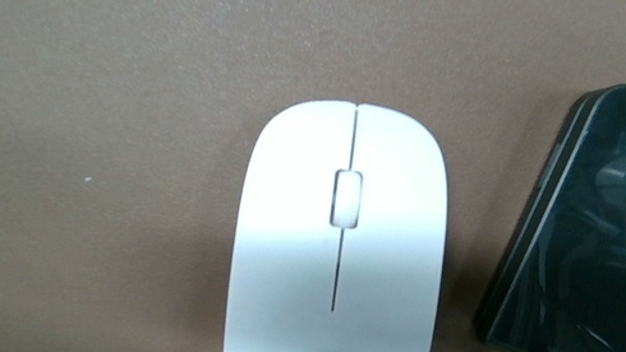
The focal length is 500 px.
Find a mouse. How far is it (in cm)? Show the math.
Pixel: (337, 259)
Edge pixels: (231, 272), (437, 298)
Size in pixels = sqrt((437 - 231)^2 + (298 - 272)^2) = 208 px
Real size: about 5.7 cm
Distance from the camera = focal length * real size / size in pixels = 500 * 5.7 / 208 = 13.7 cm
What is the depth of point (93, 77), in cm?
14.6
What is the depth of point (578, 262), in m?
0.140
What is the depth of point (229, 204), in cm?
15.2
